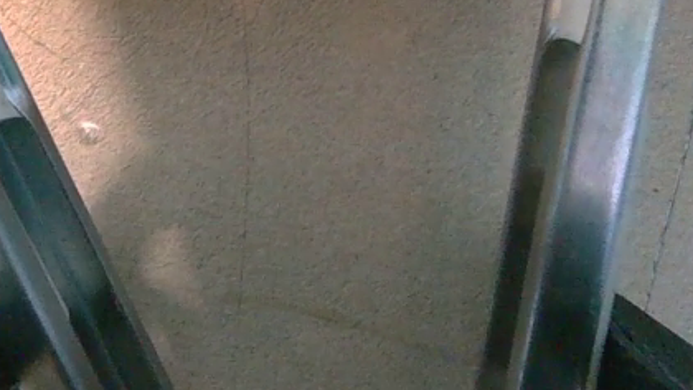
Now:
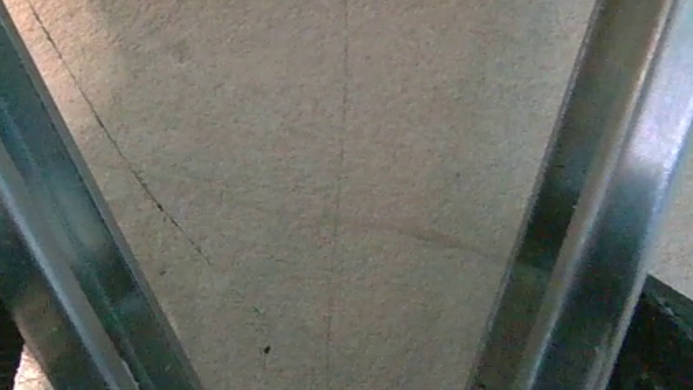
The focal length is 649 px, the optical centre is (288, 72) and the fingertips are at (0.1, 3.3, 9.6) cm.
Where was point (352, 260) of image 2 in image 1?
[255, 338]
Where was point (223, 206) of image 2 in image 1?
[134, 282]
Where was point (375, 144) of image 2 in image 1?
[277, 225]
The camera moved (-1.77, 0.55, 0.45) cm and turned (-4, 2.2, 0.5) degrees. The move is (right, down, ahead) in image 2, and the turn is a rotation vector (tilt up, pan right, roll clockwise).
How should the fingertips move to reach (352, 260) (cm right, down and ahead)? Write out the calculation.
Match in image 1: (255, 338)
Lens distortion: small
With the camera's turn undone = (255, 338) rotated by (4, -2.2, -0.5) degrees = (233, 287)
Shift in x = 233 - 352 = -119 px
Pixels from centre = 233 - 288 = -55 px
Depth = (focal length * move right - pixels from centre * move ahead) / shift = (649 * (-1.77) - (-55) * 0.45) / (-119) = (-1148.73 - (-24.75)) / (-119) = -1123.98 / (-119) = 9.4 cm
Right of the camera = (x - centre x) * depth / focal length = (352 - 288) * 9.4 / 649 = 0.9 cm
Down from the camera = (y - centre y) * depth / focal length = (260 - 72) * 9.4 / 649 = 2.7 cm
From the fingertips = (right, down, depth) - fingertips = (0.9, 2.7, 9.4) - (0.1, 3.3, 9.6) = (0.8, -0.6, -0.2) cm
If I closed now, would that point be between the fingertips? yes
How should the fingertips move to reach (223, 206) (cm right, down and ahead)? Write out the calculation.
Match in image 1: (134, 282)
Lens distortion: small
With the camera's turn undone = (134, 282) rotated by (4, -2.2, -0.5) degrees = (112, 236)
Shift in x = 112 - 223 = -111 px
Pixels from centre = 112 - 288 = -176 px
Depth = (focal length * move right - pixels from centre * move ahead) / shift = (649 * (-1.77) - (-176) * 0.45) / (-111) = (-1148.73 - (-79.2)) / (-111) = -1069.53 / (-111) = 9.6 cm
Right of the camera = (x - centre x) * depth / focal length = (223 - 288) * 9.6 / 649 = -1.0 cm
Down from the camera = (y - centre y) * depth / focal length = (206 - 72) * 9.6 / 649 = 2.0 cm
From the fingertips = (right, down, depth) - fingertips = (-1.0, 2.0, 9.6) - (0.1, 3.3, 9.6) = (-1.1, -1.3, 0.0) cm
If I closed now, would that point be between the fingertips? maybe
